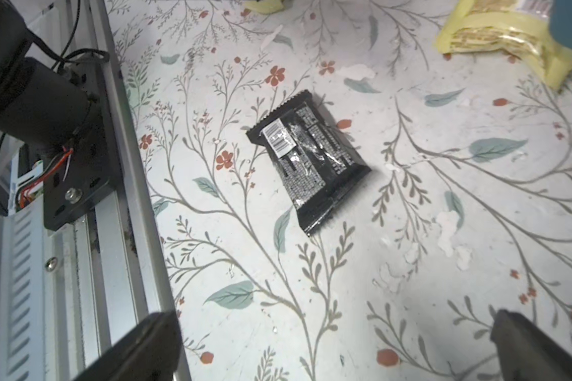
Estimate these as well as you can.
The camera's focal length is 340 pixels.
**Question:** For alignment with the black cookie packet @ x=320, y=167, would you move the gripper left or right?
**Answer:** The black cookie packet @ x=320, y=167? left.

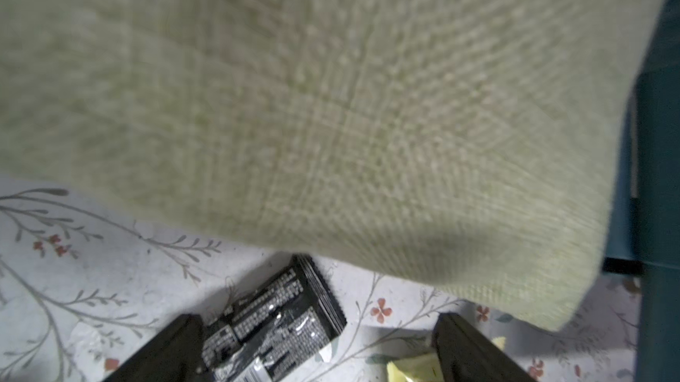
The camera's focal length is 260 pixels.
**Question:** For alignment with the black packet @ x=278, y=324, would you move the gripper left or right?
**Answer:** The black packet @ x=278, y=324? left.

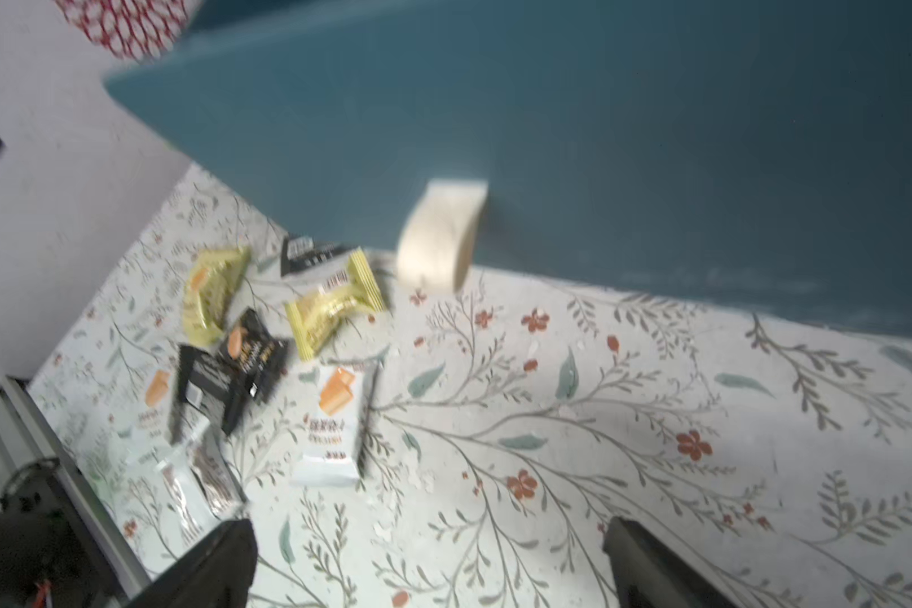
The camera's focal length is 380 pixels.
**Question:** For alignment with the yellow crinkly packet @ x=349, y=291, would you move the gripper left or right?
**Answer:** The yellow crinkly packet @ x=349, y=291? left.

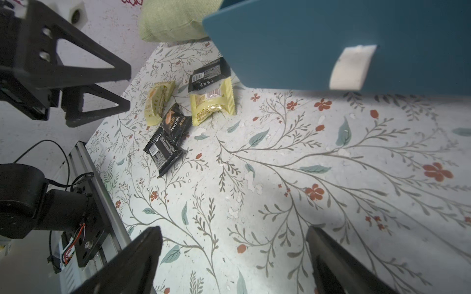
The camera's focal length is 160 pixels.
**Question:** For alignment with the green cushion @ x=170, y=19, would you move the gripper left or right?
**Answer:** The green cushion @ x=170, y=19? left.

